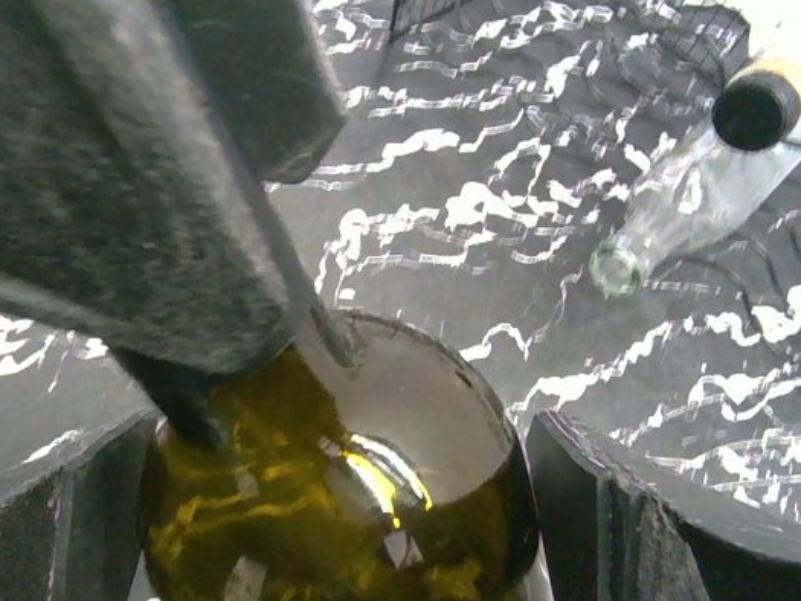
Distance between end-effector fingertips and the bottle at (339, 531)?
5.2 centimeters.
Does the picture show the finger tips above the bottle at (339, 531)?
Yes.
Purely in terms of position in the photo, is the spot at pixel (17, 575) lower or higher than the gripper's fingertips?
Lower.
